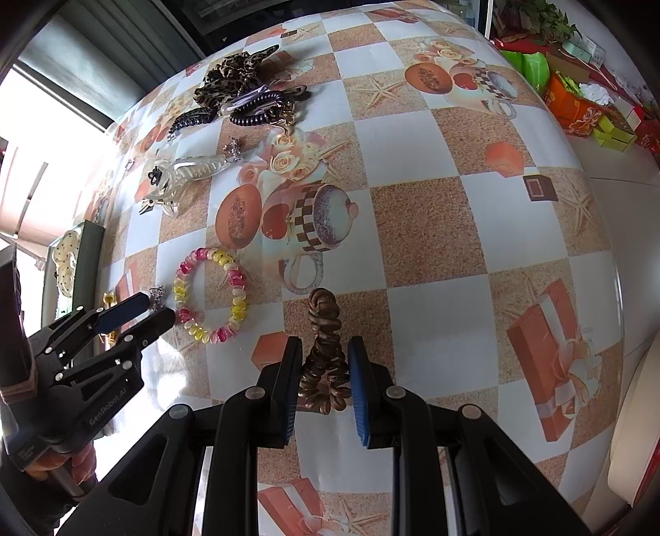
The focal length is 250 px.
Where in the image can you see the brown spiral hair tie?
[324, 355]

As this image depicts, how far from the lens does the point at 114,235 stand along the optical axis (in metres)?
0.230

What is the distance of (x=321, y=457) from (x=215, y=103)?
0.331m

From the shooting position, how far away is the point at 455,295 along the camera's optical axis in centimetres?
13.0

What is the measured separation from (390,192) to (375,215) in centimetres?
1.9

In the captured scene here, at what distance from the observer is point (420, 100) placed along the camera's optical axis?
0.506ft

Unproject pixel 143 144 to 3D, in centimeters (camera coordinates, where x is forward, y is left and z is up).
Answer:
(25.6, 25.8, 19.7)

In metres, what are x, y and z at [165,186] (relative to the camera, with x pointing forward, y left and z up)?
(0.178, 0.137, 0.082)

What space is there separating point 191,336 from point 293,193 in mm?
129

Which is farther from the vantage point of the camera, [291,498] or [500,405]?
[291,498]

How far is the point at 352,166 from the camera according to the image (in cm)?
16.1

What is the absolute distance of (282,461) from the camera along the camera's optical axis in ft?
0.449

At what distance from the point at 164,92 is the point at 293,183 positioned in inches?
15.38

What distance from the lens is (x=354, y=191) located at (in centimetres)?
15.7

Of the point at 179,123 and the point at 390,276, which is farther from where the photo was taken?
the point at 179,123

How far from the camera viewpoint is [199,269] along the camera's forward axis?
179mm

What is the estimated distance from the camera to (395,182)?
5.93 inches

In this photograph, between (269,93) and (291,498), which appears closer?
(291,498)
